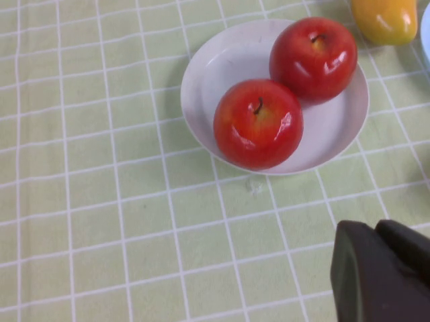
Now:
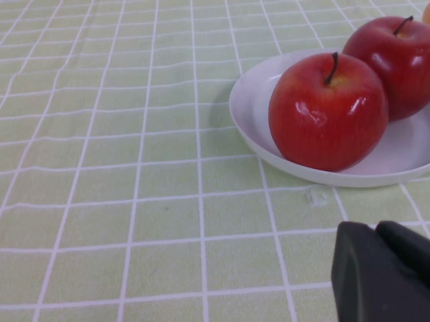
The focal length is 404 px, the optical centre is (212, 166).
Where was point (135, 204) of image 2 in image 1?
[120, 205]
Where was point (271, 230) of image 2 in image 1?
[222, 217]
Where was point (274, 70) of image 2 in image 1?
[216, 48]
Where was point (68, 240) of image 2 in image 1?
[78, 242]
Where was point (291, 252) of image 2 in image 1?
[237, 234]
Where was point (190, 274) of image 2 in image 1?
[170, 259]
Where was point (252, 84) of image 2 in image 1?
[198, 68]
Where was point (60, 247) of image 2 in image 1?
[73, 248]
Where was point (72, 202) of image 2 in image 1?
[71, 207]
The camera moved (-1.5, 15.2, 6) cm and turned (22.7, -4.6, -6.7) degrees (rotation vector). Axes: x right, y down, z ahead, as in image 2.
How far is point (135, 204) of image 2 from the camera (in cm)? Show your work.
In image 1: (120, 205)
Lens distortion: small
Corrected for the turn = (120, 205) rotated by (-22.7, 4.6, 6.7) degrees = (130, 369)
Shift in y = 369 - 204 = 165 px
Pixels from centre = 369 - 166 = 203 px
Depth = (focal length × move down - pixels from centre × move ahead) / shift = (404 × 15.2 - 203 × 6) / 165 = (6140.8 - 1218) / 165 = 4922.8 / 165 = 29.8 cm
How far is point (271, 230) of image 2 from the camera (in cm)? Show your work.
In image 1: (222, 217)
Lens distortion: small
Corrected for the turn = (222, 217) rotated by (-22.7, 4.6, 6.7) degrees = (241, 402)
Shift in y = 402 - 230 = 172 px
Pixels from centre = 402 - 166 = 236 px
Depth = (focal length × move down - pixels from centre × move ahead) / shift = (404 × 15.2 - 236 × 6) / 172 = (6140.8 - 1416) / 172 = 4724.8 / 172 = 27.5 cm
